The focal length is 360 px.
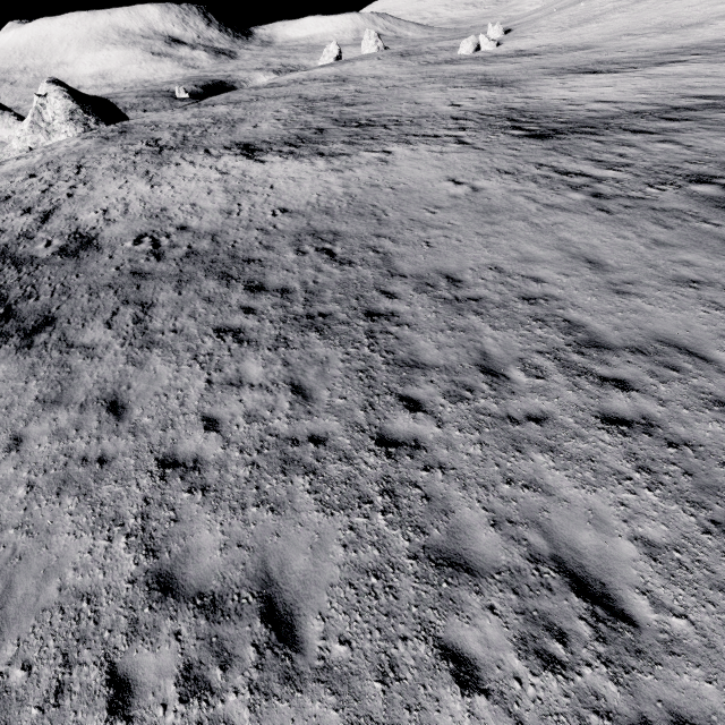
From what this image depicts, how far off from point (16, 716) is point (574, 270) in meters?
13.7

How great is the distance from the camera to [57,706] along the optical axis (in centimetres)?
435

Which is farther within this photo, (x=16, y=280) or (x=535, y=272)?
(x=16, y=280)

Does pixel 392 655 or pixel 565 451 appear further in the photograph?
pixel 565 451

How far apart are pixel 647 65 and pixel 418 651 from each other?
51861 mm

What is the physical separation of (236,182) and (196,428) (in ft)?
58.5

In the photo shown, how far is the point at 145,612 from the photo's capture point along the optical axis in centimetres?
500

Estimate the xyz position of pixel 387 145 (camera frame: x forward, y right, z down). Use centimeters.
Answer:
(2359, 166, -1412)

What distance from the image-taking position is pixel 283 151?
2525cm

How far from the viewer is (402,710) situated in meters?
4.04

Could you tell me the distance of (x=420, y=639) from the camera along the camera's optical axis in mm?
4492

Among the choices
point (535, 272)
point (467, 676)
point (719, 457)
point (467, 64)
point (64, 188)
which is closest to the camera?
point (467, 676)

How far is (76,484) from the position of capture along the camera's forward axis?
665cm

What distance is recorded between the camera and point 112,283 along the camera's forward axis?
12.6 m

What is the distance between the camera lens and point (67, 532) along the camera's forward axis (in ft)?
19.6

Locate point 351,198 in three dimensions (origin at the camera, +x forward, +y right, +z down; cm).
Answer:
(1667, -49, -753)

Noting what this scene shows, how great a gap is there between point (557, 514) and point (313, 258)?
1029 centimetres

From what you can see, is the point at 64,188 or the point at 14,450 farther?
the point at 64,188

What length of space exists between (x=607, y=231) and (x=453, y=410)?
9531 millimetres

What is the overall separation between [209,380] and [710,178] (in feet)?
65.6

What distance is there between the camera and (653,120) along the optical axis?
71.8 ft

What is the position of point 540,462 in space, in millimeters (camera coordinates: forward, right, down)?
(6086, 2995, 1683)

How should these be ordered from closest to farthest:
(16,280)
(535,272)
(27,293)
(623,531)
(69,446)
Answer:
(623,531) < (69,446) < (535,272) < (27,293) < (16,280)
